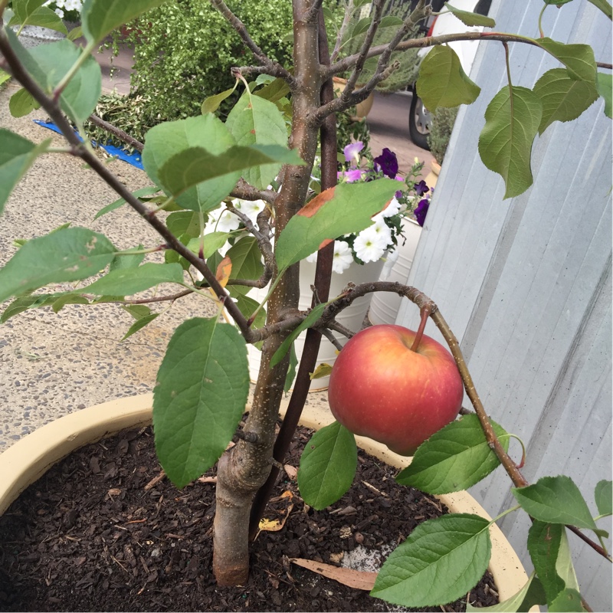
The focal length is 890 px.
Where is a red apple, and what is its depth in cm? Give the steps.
Pixel: (394, 387)
Opposite edges: (332, 370), (460, 405)
Size in pixels = sqrt((460 - 332)^2 + (405 - 370)^2) = 133 px
True size ≈ 7.8 cm
Depth = focal length * true size / size in pixels = 890 * 7.8 / 133 = 52.2 cm
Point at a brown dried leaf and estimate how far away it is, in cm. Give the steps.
Pixel: (339, 574)
Opposite edges: (290, 559), (374, 583)
Size in pixels = sqrt((374 - 290)^2 + (583 - 559)^2) = 87 px
True size ≈ 6.5 cm
Depth = focal length * true size / size in pixels = 890 * 6.5 / 87 = 66.5 cm
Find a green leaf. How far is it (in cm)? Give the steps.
Pixel: (199, 397)
Opposite edges: (179, 486), (216, 317)
Size in pixels = sqrt((216 - 179)^2 + (486 - 317)^2) = 173 px
True size ≈ 9.1 cm
Depth = focal length * true size / size in pixels = 890 * 9.1 / 173 = 46.8 cm
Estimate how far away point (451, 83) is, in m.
0.594
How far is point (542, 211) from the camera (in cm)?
80.8
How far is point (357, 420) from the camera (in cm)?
53.5
